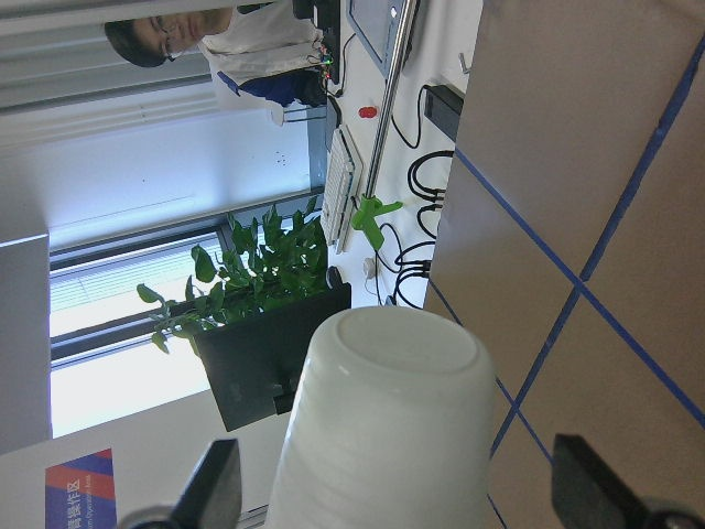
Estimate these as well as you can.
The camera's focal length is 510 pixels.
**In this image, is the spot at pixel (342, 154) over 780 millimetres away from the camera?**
yes

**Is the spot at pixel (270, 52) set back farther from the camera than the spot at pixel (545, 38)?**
yes

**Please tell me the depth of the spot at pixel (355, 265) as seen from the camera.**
about 1436 millimetres

